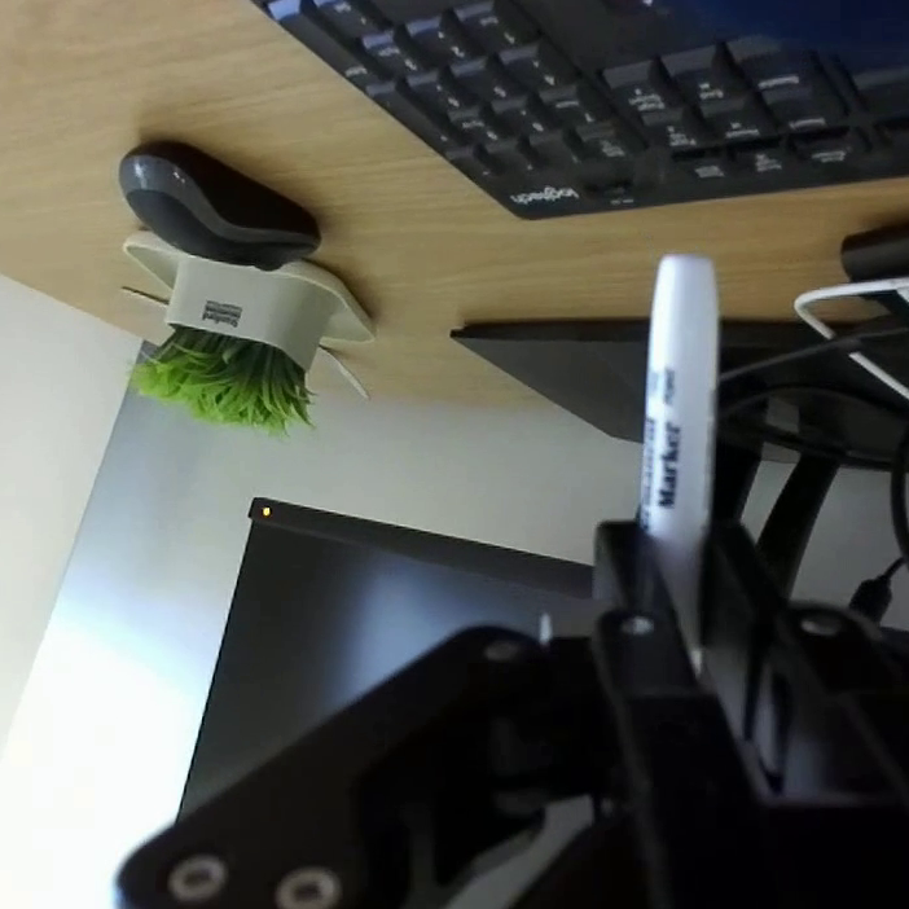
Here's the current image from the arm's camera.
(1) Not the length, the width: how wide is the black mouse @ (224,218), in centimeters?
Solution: 4.7 cm
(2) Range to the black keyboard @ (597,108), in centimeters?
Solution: 28.7 cm
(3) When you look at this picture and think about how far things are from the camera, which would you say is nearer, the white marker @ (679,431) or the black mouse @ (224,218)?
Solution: the white marker
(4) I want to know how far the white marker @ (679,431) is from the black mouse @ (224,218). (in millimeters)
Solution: 350 mm
